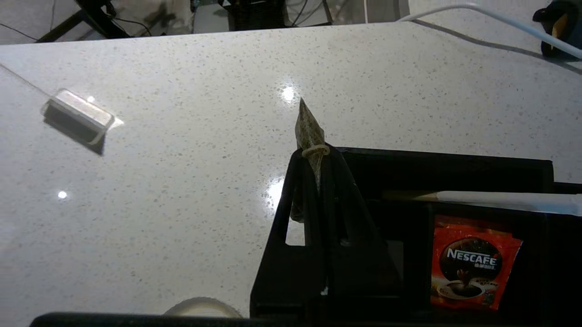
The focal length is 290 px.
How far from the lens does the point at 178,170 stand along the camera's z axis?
0.34 metres

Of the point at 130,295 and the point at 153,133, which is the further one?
the point at 153,133

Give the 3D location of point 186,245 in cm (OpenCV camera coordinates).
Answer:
(-11.2, 8.6, 30.8)

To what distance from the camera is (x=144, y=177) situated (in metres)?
0.34

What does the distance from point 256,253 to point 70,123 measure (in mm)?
299

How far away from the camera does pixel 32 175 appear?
0.36 meters

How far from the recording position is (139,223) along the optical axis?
32.1 cm

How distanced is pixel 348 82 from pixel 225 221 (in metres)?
0.22

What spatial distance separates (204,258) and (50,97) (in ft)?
1.03

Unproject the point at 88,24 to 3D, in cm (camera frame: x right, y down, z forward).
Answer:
(-107.4, -73.4, 152.6)

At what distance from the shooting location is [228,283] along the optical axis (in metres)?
0.29

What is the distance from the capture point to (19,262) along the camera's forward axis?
0.32 m

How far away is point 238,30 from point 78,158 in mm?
1014

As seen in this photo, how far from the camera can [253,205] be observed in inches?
12.43

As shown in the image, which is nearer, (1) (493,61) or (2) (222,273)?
(2) (222,273)

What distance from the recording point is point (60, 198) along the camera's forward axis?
0.34 metres

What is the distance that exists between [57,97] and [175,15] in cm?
145.4

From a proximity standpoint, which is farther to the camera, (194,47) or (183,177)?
(194,47)

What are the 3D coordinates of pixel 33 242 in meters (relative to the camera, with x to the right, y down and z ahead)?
(-0.292, 0.088, 0.327)

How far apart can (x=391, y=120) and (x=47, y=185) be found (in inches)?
16.35

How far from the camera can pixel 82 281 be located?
1.002ft
